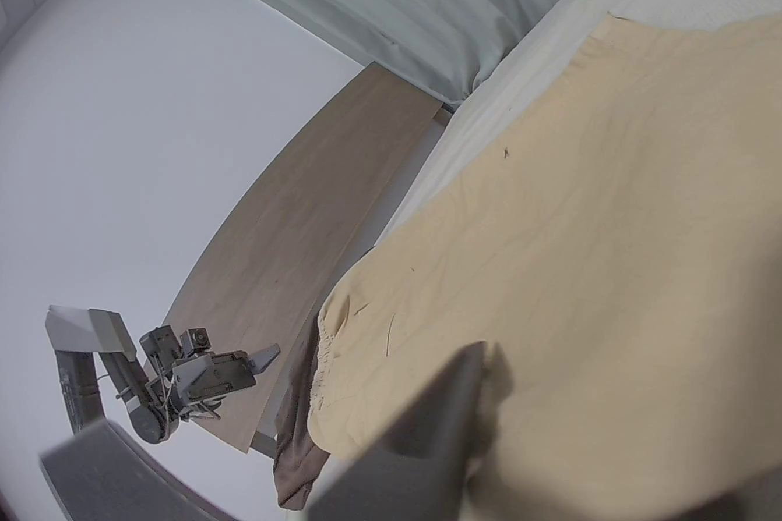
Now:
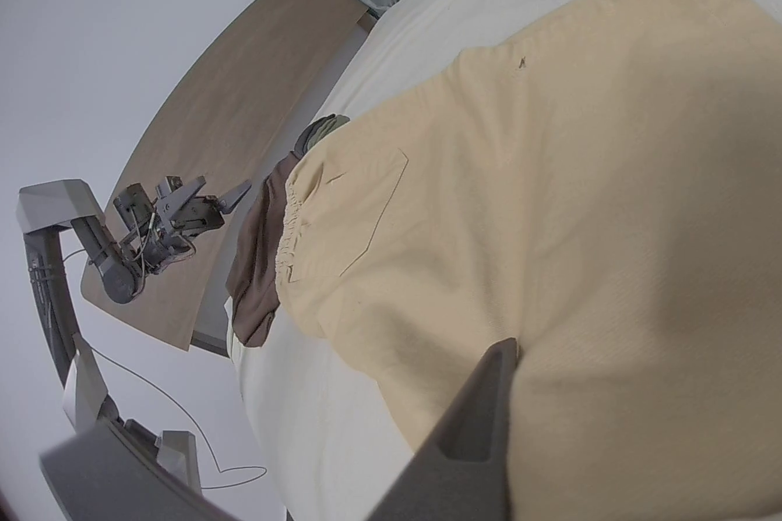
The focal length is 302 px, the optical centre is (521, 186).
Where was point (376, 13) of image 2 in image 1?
[450, 108]
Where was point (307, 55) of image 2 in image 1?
[381, 157]
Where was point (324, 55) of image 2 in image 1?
[399, 156]
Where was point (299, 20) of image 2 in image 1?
[371, 121]
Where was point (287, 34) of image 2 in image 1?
[360, 137]
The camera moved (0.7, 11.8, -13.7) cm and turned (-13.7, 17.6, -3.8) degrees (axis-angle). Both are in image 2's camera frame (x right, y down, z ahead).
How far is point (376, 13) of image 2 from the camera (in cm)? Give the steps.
In image 1: (450, 108)
Lens distortion: too large to triangulate
Depth by eye: about 122.2 cm
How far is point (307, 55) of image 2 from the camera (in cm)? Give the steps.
In image 1: (381, 157)
Lens distortion: too large to triangulate
Depth by eye: about 96.5 cm
